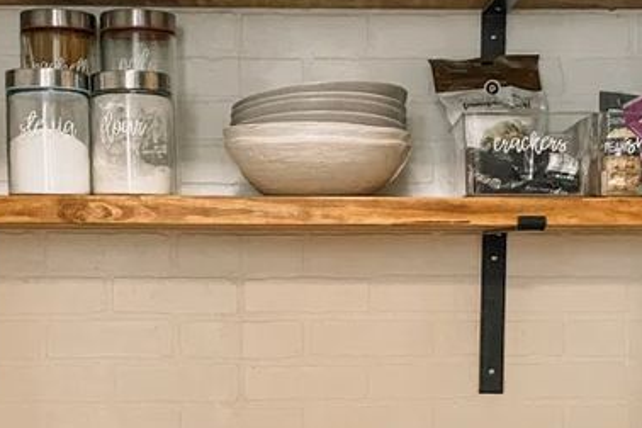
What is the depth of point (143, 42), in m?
2.06
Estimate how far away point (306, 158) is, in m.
1.97
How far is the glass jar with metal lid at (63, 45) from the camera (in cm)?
205.5
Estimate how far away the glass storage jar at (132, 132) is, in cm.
197.2
